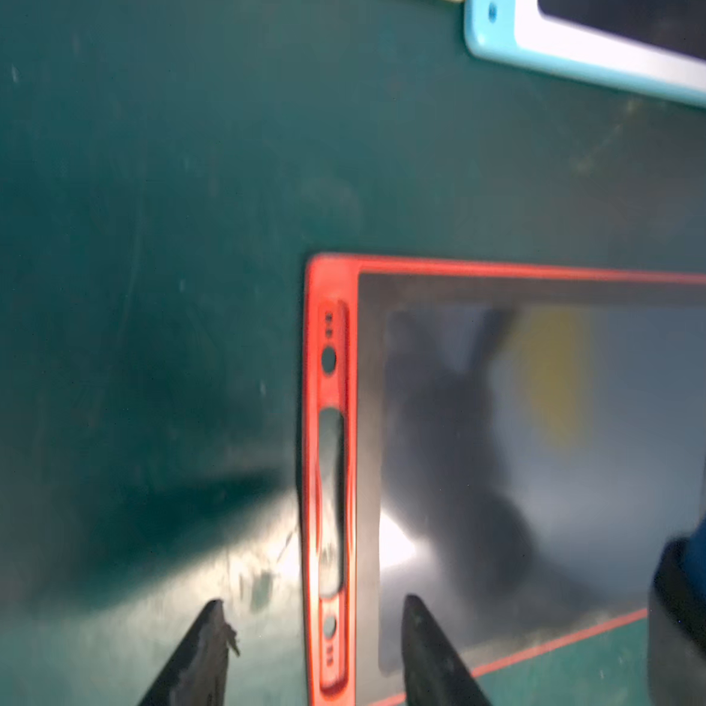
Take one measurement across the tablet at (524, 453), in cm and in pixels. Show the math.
True size ~ 14.5 cm
Edges: (513, 661), (535, 266)
Size in the image = sqrt((535 - 513)**2 + (661 - 266)**2) = 396 px
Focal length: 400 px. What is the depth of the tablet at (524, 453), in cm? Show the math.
Distance from the camera = focal length * true size / size in the image = 400 * 14.5 / 396 = 14.6 cm
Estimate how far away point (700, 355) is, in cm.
17.8
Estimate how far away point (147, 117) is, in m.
0.098
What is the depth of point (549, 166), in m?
0.139
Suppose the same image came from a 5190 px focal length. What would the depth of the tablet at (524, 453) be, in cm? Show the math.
Distance from the camera = focal length * true size / size in the image = 5190 * 14.5 / 396 = 190.0 cm
